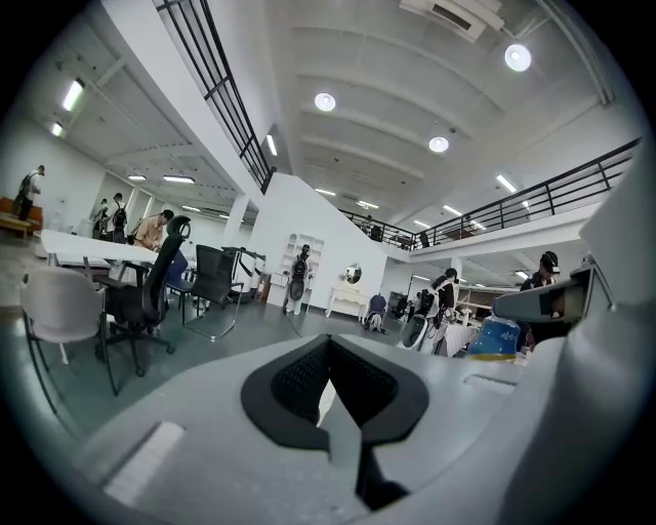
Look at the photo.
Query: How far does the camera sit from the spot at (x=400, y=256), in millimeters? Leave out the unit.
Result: 6188
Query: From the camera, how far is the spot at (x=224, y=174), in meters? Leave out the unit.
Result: 2.636
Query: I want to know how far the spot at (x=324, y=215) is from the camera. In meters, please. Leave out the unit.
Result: 4.457
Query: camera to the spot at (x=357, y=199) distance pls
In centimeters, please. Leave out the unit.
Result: 905.9
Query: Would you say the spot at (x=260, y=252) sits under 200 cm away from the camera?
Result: Nope
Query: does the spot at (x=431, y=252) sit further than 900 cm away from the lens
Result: Nope
